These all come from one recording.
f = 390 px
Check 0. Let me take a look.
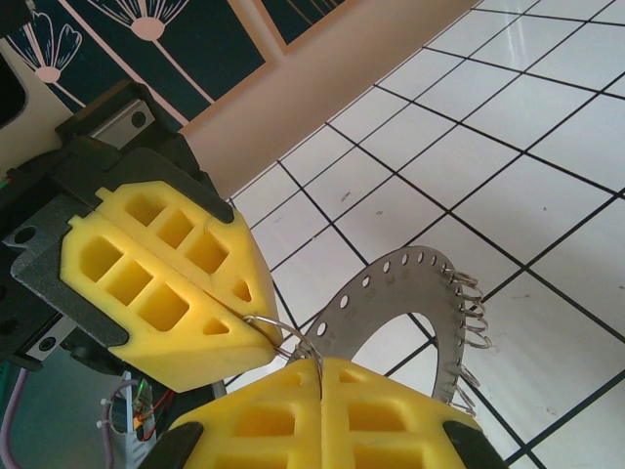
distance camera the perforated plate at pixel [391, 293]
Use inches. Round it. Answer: I'd say 5 in.
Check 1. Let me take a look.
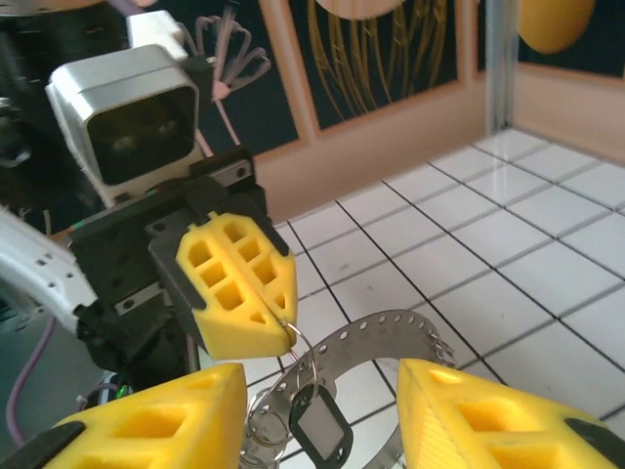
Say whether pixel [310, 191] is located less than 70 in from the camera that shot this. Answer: Yes.
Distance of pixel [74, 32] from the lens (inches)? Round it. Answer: 7 in, roughly.
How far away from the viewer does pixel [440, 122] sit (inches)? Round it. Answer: 32 in, roughly.
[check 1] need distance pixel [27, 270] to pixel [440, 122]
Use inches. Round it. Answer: Somewhere around 30 in.
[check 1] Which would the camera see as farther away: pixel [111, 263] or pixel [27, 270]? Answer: Looks like pixel [27, 270].
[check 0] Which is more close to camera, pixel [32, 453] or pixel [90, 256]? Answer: Pixel [90, 256] is the nearer one.
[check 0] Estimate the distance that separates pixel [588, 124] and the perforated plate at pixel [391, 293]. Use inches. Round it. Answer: About 15 in.
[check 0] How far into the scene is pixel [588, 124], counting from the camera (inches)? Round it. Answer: 15 in from the camera.
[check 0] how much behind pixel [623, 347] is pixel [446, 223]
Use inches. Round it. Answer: Close to 5 in.
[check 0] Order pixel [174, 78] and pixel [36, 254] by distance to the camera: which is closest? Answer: Pixel [36, 254], it seems.
